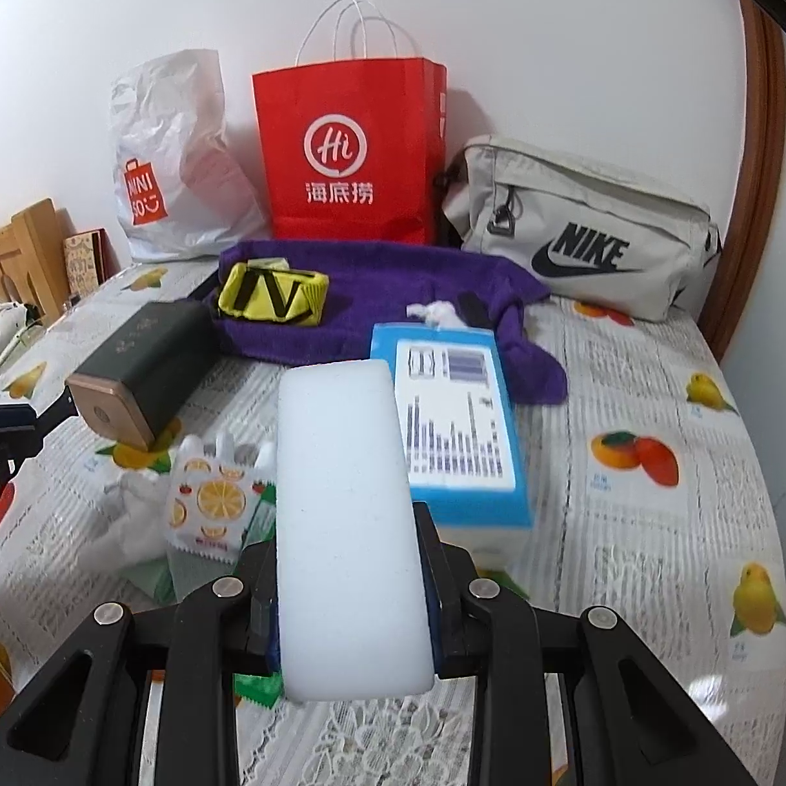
left or right: which way does the grey Nike bag at pixel <607, 235> go to reach the towel at pixel <374, 276>? -> left
To bring the grey Nike bag at pixel <607, 235> to the white foam block at pixel <349, 574>, should the robot move it toward the left or the right side of the image? -> left
The white foam block at pixel <349, 574> doesn't move. Which direction in the frame, up or down, does the grey Nike bag at pixel <607, 235> have to travel to reach it? -> down
Suppose the grey Nike bag at pixel <607, 235> doesn't move. Would the white foam block at pixel <349, 574> have to travel farther from the camera or closer to the camera to reach it? -> farther
Which is it for the towel at pixel <374, 276> to reach the white foam block at pixel <349, 574>: farther from the camera, or closer to it? -> closer
